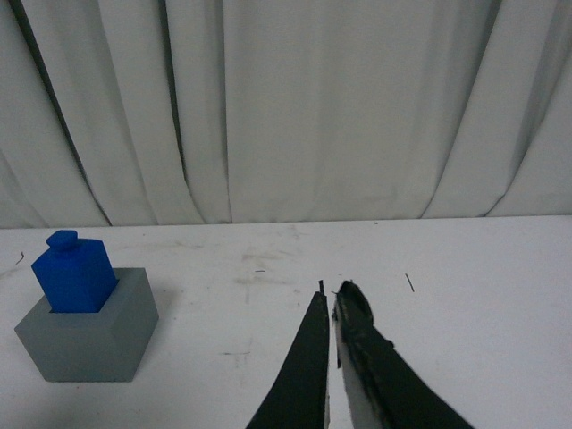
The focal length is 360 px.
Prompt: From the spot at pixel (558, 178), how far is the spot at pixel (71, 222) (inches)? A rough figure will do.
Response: About 32 inches, straight-line.

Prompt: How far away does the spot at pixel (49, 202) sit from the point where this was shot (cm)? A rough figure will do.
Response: That's 58 centimeters.

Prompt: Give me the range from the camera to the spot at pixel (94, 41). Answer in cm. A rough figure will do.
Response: Around 44 centimeters.

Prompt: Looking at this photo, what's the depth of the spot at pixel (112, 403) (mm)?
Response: The spot at pixel (112, 403) sits about 343 millimeters away.

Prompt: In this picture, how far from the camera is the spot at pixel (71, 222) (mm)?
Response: Roughly 616 millimeters from the viewpoint.

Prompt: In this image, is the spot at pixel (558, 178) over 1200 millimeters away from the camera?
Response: No

